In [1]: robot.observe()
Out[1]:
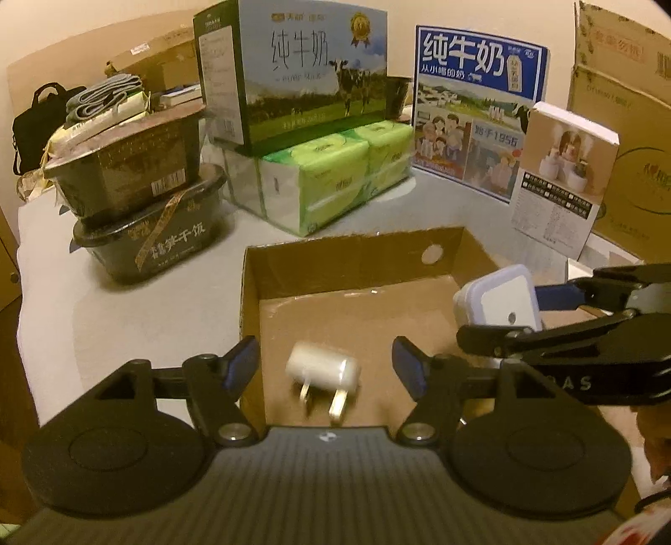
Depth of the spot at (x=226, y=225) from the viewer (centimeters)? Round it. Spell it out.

Forty-one centimetres

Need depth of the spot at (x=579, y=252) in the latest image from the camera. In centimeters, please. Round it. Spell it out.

Thirty-three centimetres

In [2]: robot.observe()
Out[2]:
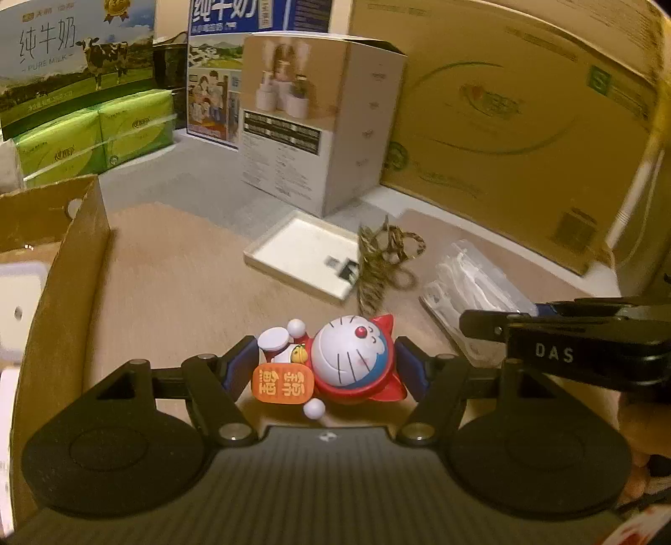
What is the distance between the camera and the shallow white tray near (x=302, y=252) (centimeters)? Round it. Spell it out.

Twenty-seven centimetres

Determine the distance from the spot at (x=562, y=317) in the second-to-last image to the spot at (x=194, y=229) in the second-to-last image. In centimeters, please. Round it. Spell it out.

Forty-three centimetres

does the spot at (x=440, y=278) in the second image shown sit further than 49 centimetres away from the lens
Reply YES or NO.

NO

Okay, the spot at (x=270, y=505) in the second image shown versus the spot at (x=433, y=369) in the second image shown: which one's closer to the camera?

The spot at (x=270, y=505) in the second image shown

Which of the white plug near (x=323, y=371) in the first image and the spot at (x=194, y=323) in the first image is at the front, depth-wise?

The white plug near (x=323, y=371) in the first image

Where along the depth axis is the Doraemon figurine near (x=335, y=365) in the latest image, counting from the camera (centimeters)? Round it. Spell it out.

Thirteen centimetres

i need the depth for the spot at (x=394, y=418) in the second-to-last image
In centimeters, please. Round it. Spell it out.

Twenty centimetres

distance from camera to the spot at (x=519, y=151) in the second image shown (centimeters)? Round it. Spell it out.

Twenty-nine centimetres

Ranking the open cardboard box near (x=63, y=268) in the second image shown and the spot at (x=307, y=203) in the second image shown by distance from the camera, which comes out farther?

The spot at (x=307, y=203) in the second image shown

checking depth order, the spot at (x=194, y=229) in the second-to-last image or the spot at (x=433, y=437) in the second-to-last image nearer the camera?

The spot at (x=433, y=437) in the second-to-last image

